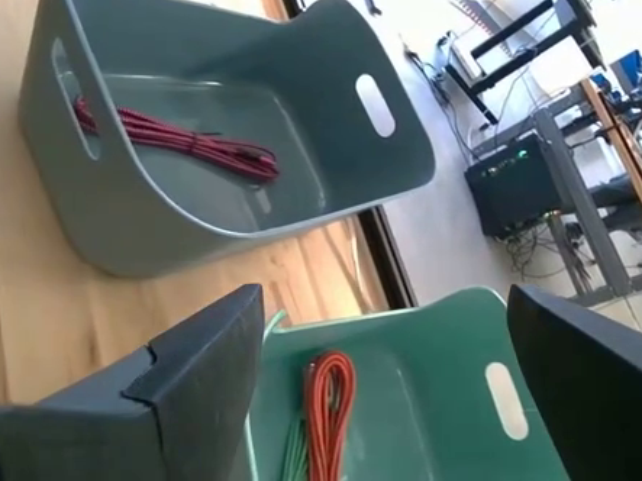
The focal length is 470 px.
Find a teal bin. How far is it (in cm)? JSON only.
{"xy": [429, 351], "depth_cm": 41.1}
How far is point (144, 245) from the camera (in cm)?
23.4
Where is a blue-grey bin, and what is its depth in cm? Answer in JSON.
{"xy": [242, 76], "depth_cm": 42.5}
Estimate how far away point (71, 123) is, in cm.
22.5
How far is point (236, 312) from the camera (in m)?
0.088
